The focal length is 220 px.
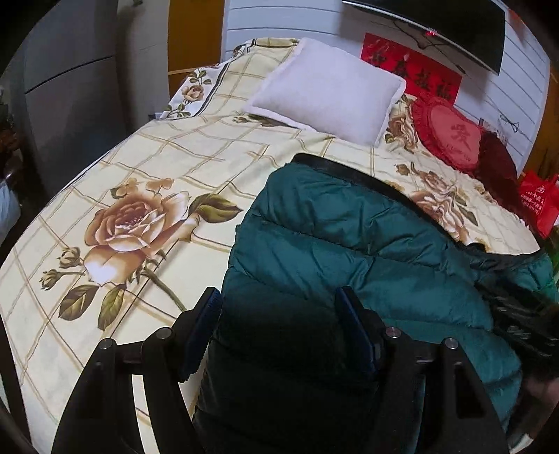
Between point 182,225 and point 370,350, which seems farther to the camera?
point 182,225

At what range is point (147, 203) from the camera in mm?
266

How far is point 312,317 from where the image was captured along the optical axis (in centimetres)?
10.5

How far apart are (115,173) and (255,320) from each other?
390 millimetres

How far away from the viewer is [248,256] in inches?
5.03

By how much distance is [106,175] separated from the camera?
301mm

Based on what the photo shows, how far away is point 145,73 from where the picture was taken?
2.712ft

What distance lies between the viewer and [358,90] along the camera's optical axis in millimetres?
480

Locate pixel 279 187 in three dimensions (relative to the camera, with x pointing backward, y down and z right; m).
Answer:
(-0.138, -0.031, 0.000)

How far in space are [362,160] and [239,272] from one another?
403 mm

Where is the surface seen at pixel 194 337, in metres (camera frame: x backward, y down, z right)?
(-0.074, 0.041, -0.034)

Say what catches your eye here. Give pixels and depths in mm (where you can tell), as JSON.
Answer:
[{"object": "dark green puffer jacket", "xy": [349, 244], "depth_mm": 127}, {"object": "bed", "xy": [157, 157], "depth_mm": 339}, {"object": "grey cabinet", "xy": [70, 87]}, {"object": "red heart cushion", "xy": [451, 136], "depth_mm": 614}, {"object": "white pillow", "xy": [328, 91], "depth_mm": 481}]

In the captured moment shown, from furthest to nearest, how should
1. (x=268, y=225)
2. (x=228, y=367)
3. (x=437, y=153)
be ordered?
(x=437, y=153) > (x=268, y=225) > (x=228, y=367)

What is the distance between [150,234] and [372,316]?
0.251 meters

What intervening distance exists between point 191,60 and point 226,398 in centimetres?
123.0

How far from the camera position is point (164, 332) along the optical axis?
70mm

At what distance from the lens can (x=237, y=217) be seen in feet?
0.865

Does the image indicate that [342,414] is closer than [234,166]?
Yes
